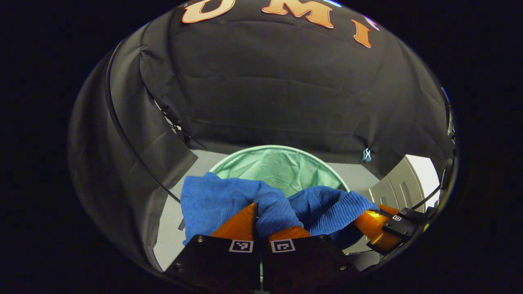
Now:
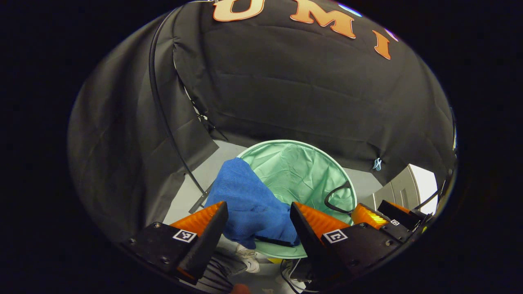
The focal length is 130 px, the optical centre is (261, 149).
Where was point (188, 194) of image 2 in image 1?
[173, 212]
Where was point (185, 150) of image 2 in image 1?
[163, 164]
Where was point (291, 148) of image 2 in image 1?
[271, 154]
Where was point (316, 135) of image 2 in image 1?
[299, 134]
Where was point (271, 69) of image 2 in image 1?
[242, 67]
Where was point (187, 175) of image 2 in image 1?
[167, 192]
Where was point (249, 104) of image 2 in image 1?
[223, 108]
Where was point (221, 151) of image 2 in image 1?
[201, 161]
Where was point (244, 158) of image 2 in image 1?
[217, 172]
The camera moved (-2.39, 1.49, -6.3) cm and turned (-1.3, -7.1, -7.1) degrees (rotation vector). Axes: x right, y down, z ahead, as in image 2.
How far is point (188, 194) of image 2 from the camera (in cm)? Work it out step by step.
In image 1: (173, 212)
Lens distortion: too large to triangulate
Estimated depth ≈ 71.0 cm
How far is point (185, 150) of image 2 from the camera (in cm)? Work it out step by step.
In image 1: (163, 164)
Lens distortion: too large to triangulate
Estimated depth ≈ 81.3 cm
